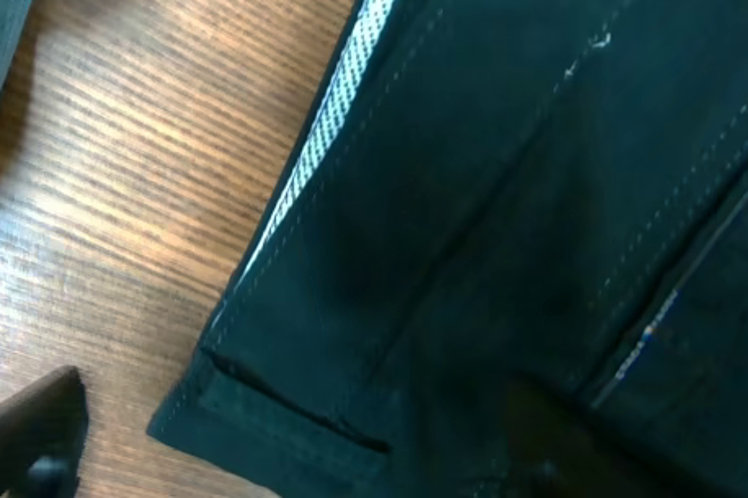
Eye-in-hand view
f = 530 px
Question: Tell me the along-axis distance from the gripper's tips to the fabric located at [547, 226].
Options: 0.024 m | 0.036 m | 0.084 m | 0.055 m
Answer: 0.055 m

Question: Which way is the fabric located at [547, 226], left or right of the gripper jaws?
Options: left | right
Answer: right

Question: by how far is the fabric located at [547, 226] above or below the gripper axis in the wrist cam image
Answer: 0.005 m up

